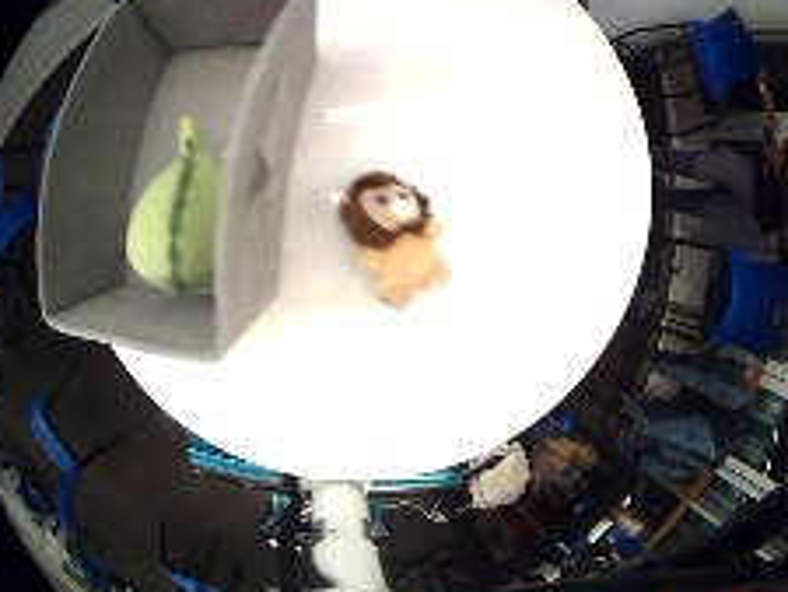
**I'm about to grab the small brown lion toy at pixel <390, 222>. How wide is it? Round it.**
~8 cm

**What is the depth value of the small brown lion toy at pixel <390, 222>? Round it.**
~25 cm

